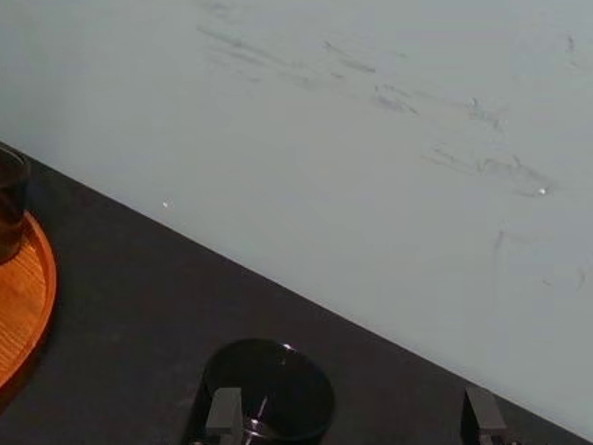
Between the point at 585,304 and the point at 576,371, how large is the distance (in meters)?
0.058

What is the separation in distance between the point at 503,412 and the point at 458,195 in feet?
0.560

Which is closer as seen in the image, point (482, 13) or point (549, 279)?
point (482, 13)

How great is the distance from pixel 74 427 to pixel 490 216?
0.976 feet

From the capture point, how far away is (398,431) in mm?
350

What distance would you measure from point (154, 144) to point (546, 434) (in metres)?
0.391

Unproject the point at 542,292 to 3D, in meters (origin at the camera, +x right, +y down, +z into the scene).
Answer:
(0.183, 0.052, 0.397)

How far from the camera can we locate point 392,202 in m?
0.416

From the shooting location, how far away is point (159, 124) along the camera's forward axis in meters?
0.466

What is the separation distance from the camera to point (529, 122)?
0.365m

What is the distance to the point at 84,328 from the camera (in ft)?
1.130

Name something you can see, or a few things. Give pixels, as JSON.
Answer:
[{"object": "glass", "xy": [290, 396]}]

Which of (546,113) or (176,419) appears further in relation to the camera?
(546,113)

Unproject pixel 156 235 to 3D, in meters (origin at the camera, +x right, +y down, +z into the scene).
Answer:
(-0.115, 0.011, 0.466)

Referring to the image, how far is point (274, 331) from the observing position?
0.403 m

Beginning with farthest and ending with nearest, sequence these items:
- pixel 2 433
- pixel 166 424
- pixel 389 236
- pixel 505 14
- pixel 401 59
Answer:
1. pixel 389 236
2. pixel 401 59
3. pixel 505 14
4. pixel 166 424
5. pixel 2 433

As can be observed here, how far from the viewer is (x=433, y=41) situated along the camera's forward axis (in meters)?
0.370

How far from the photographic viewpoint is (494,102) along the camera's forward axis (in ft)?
1.209
